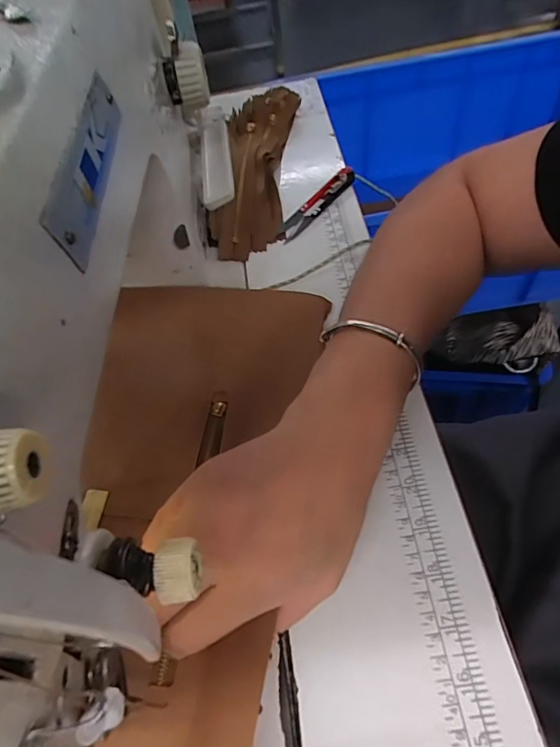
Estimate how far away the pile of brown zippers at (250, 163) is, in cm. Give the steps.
Opposite edges: (267, 90), (241, 262)
Actual span ≈ 16.6 cm
Span in the image = √((267 - 241)² + (262 - 90)²) = 174 px
Focal length ≈ 480 px
Distance = focal length × actual span / span in the image = 480 × 16.6 / 174 = 45.8 cm
